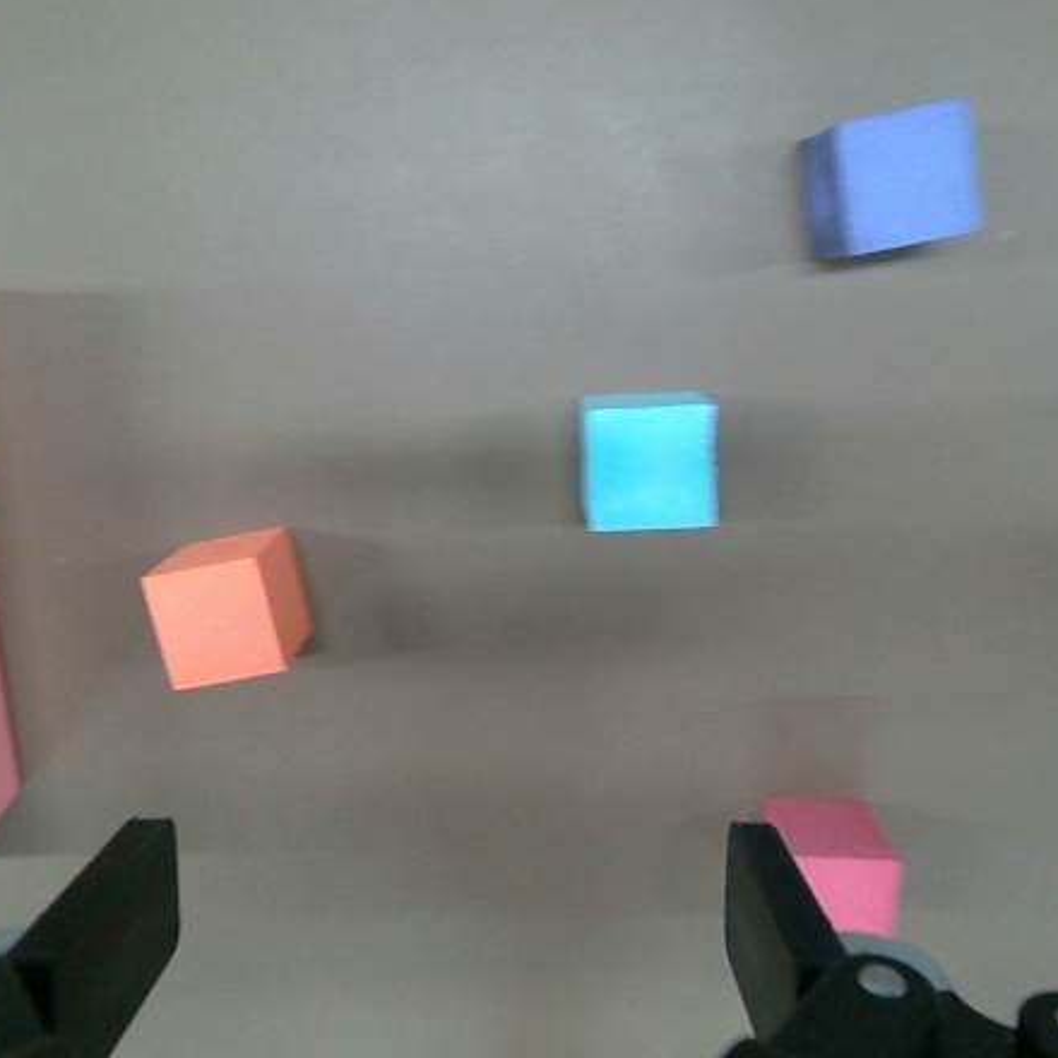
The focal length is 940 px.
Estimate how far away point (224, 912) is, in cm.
57.5
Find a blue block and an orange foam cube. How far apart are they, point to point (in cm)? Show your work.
Blue block: pixel (648, 443), depth ≈ 44.3 cm
Orange foam cube: pixel (227, 602), depth ≈ 46.1 cm
Difference across the image ≈ 22.0 cm
Depth difference = 46.1 - 44.3 = 1.8 cm
Straight-line distance = √(difference across the image² + depth difference²) = √(22.0² + 1.8²) = 22.1 cm
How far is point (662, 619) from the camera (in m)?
0.524
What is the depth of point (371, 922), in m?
0.574
